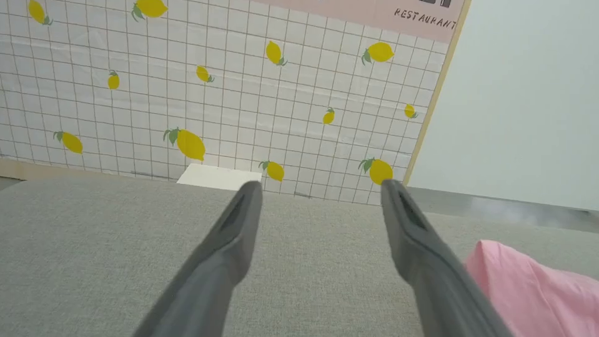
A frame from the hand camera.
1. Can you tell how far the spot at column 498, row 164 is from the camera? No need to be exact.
The spot at column 498, row 164 has a depth from the camera of 45 inches.
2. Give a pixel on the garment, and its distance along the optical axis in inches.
column 565, row 329, 7 inches
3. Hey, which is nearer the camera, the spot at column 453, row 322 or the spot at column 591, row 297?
From the camera's viewpoint, the closer of the spot at column 453, row 322 and the spot at column 591, row 297 is the spot at column 453, row 322.
